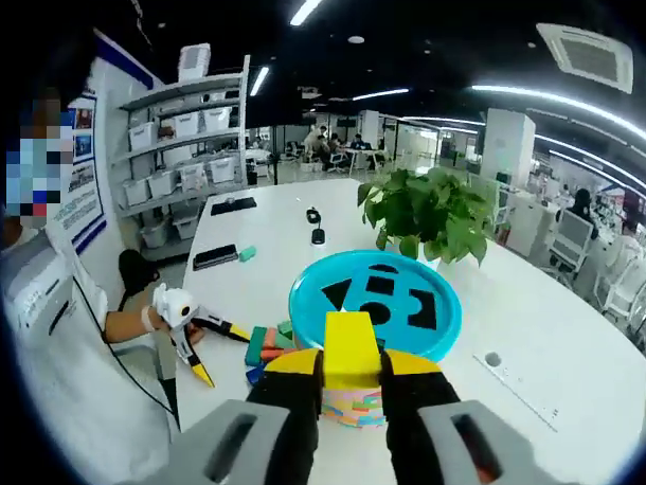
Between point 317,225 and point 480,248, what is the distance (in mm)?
649

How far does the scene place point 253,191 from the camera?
5.003 ft

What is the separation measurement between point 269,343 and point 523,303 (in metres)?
0.685

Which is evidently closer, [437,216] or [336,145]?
[437,216]

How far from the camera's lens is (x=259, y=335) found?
16.00 inches

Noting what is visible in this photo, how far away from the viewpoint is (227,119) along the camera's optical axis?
6.126 feet

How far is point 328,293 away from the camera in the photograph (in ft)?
0.836

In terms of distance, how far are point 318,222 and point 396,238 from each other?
1.497 ft

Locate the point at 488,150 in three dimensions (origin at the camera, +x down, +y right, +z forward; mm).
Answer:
(-2382, 4067, 4085)

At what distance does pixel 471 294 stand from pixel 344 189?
1.152 m

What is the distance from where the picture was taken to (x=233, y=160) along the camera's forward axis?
2.107 m

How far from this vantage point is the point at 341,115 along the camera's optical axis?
18.492 ft

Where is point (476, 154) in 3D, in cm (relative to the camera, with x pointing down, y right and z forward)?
(-242.7, 398.2, 454.5)

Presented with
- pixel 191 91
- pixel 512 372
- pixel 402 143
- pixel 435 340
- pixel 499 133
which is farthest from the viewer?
pixel 402 143

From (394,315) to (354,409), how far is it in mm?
126

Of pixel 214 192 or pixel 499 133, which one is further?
pixel 499 133

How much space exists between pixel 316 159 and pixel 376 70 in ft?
10.825

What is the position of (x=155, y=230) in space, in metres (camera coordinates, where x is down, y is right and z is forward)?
(-0.162, -1.957, 2.039)

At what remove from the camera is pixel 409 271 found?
29.3 cm

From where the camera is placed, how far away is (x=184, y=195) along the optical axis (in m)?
1.853

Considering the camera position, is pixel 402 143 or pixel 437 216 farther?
pixel 402 143

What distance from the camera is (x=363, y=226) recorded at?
91.1 centimetres

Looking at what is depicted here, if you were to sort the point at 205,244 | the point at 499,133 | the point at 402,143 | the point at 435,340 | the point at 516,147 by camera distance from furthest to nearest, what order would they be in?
the point at 402,143 → the point at 499,133 → the point at 516,147 → the point at 205,244 → the point at 435,340
